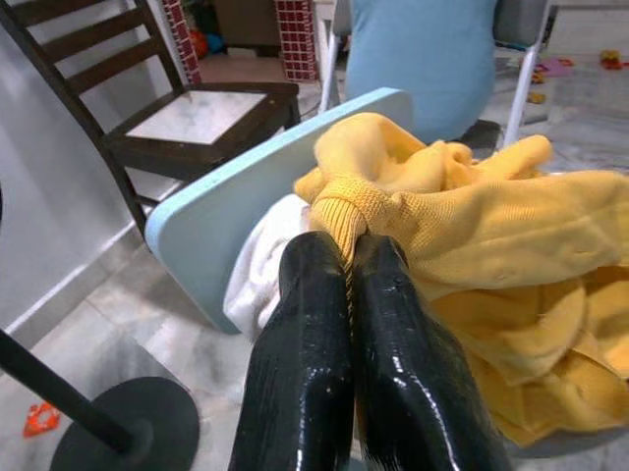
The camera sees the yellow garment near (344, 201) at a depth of 0.096m.
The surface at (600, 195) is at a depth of 0.206m.
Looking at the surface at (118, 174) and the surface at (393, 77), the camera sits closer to the surface at (393, 77).
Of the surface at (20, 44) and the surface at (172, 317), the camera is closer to the surface at (20, 44).
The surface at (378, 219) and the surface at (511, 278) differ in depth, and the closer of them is the surface at (378, 219).
